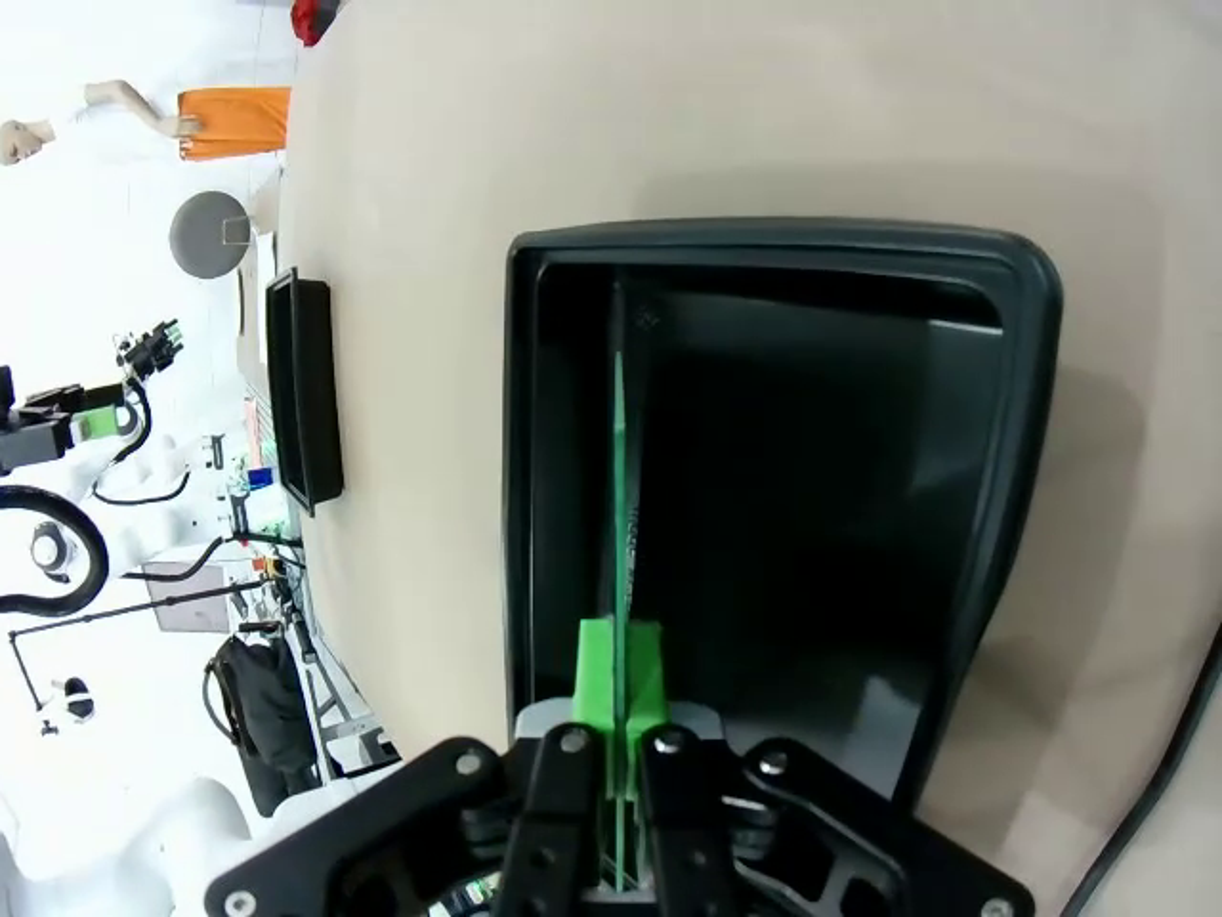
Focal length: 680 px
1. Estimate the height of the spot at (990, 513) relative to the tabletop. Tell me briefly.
Measured up from the tabletop, the spot at (990, 513) is at 2.8 cm.
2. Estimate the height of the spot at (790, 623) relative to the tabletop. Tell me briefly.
The spot at (790, 623) is 0.0 cm above the tabletop.
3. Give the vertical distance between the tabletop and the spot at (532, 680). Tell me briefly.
Relative to the tabletop, the height of the spot at (532, 680) is 3.1 cm.
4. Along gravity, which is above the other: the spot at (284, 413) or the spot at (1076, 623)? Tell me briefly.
Of the spot at (284, 413) and the spot at (1076, 623), the spot at (284, 413) is higher.
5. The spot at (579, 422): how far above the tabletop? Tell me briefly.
Measured up from the tabletop, the spot at (579, 422) is at 1.5 cm.
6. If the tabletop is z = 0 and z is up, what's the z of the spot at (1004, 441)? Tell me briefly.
Measured up from the tabletop, the spot at (1004, 441) is at 2.7 cm.
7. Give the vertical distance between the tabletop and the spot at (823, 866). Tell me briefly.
Relative to the tabletop, the height of the spot at (823, 866) is 4.9 cm.
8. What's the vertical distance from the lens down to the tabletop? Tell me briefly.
The lens's height over the tabletop is 12.0 cm.
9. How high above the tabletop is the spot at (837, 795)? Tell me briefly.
Measured up from the tabletop, the spot at (837, 795) is at 4.4 cm.
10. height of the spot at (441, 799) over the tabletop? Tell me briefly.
The spot at (441, 799) is 9.4 cm above the tabletop.
